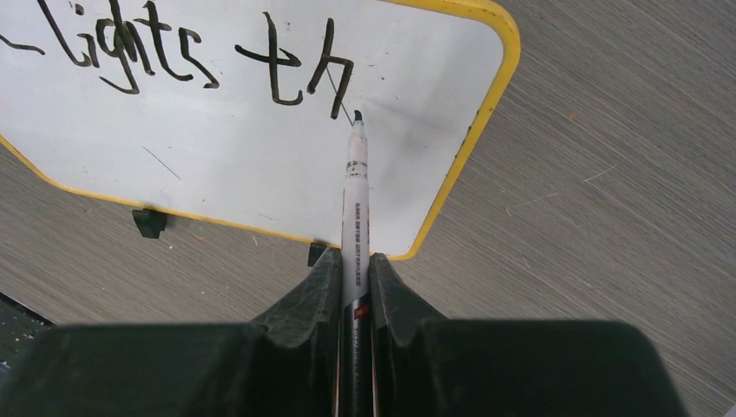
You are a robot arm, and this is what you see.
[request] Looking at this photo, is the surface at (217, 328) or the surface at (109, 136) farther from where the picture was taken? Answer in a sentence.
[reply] When the surface at (217, 328) and the surface at (109, 136) are compared by camera distance, the farther is the surface at (109, 136).
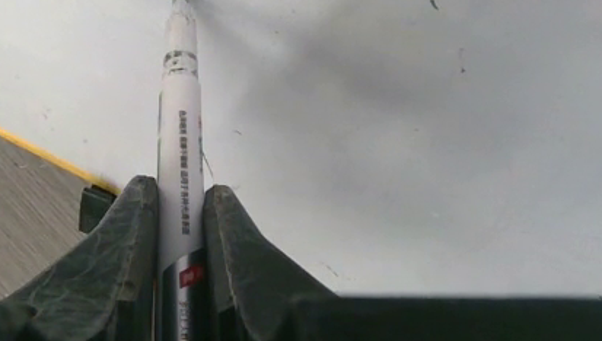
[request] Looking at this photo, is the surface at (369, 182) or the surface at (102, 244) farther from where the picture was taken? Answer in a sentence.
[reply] When the surface at (369, 182) and the surface at (102, 244) are compared by camera distance, the farther is the surface at (369, 182).
